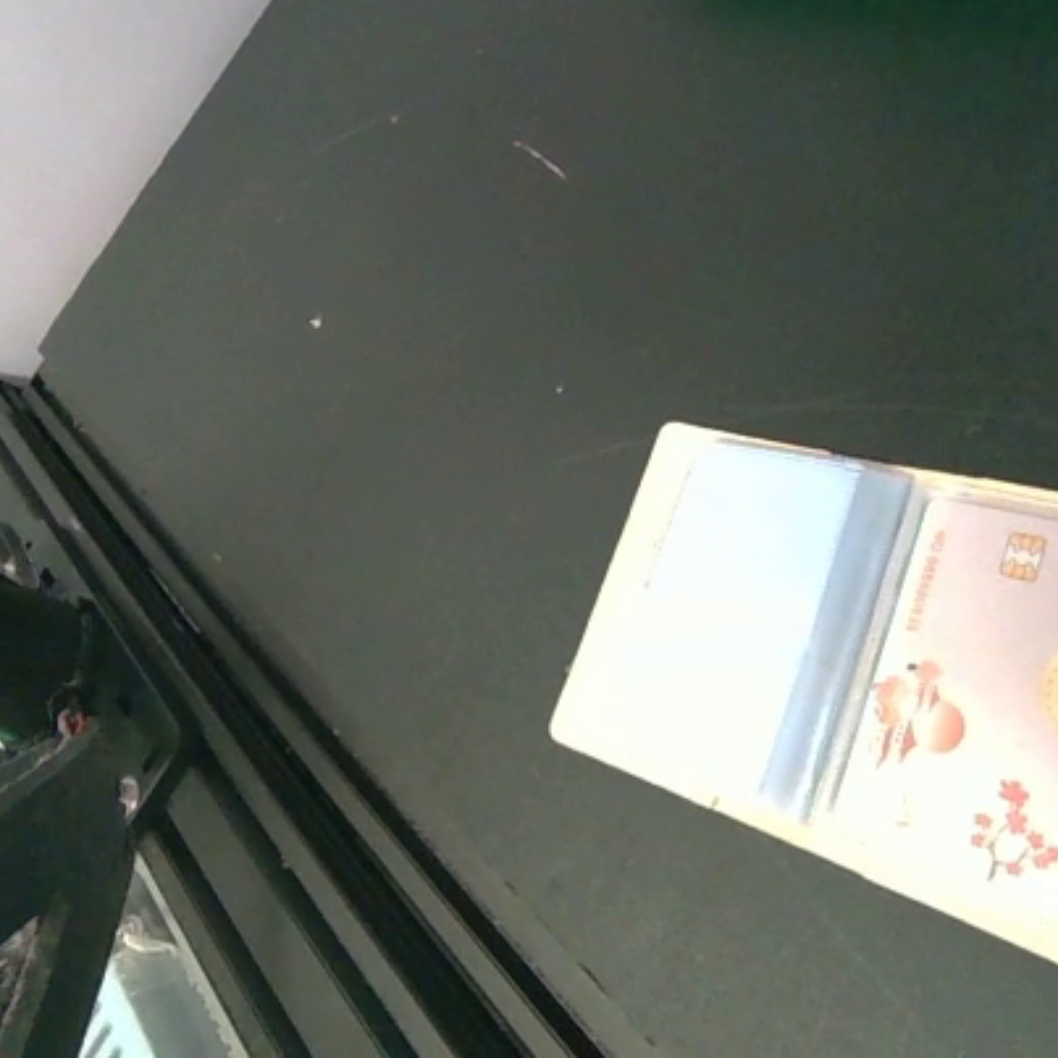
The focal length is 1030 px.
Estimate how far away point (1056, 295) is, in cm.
28.0
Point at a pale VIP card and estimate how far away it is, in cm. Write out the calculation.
Location: (964, 788)
Endpoints: (944, 873), (1037, 512)
Span in the image = sqrt((1037 - 944)**2 + (873 - 512)**2) = 373 px
Actual span ~ 8.9 cm
Depth = focal length * actual span / span in the image = 1030 * 8.9 / 373 = 24.6 cm
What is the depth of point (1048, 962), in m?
0.219
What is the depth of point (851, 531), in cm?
27.8
